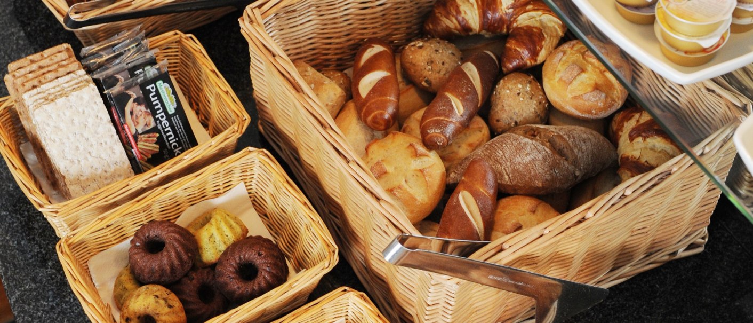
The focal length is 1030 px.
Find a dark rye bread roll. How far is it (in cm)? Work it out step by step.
Pixel: (541, 158)
Opposite edges: (448, 171), (615, 151)
Apparent size = √((615 − 448)² + (171 − 151)²) = 168 px
Actual size ≈ 15.1 cm
Distance from the camera = focal length × actual size / apparent size = 1030 × 15.1 / 168 = 92.6 cm
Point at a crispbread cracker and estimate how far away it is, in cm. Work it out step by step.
Pixel: (40, 56)
Opposite edges: (7, 67), (70, 47)
Apparent size = √((70 − 7)² + (67 − 47)²) = 66 px
Actual size ≈ 6.2 cm
Distance from the camera = focal length × actual size / apparent size = 1030 × 6.2 / 66 = 96.8 cm
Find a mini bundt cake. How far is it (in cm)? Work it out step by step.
Pixel: (250, 268)
Opposite edges: (217, 286), (281, 252)
Apparent size = √((281 − 217)² + (286 − 252)²) = 72 px
Actual size ≈ 6.5 cm
Distance from the camera = focal length × actual size / apparent size = 1030 × 6.5 / 72 = 93.0 cm
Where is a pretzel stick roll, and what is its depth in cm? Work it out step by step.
Pixel: (458, 100)
Opposite edges: (425, 146), (493, 53)
Apparent size = √((493 − 425)² + (146 − 53)²) = 115 px
Actual size ≈ 10.5 cm
Distance from the camera = focal length × actual size / apparent size = 1030 × 10.5 / 115 = 94.0 cm
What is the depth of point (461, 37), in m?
1.047
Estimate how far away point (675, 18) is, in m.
0.712
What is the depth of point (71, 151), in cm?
94.0
